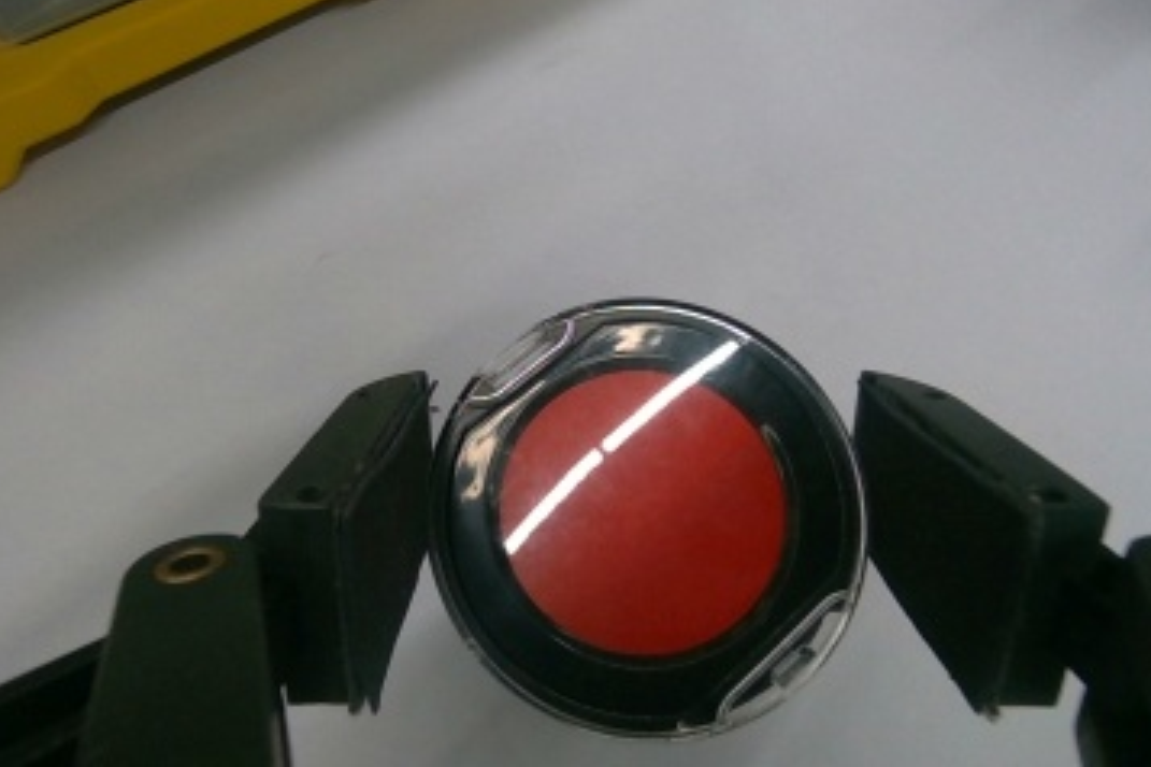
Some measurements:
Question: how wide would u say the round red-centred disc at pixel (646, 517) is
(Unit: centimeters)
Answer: 3.4 centimeters.

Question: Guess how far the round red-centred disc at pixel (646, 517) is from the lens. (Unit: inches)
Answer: 3.3 inches.

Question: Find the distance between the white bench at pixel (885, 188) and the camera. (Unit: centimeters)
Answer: 20.7 centimeters.

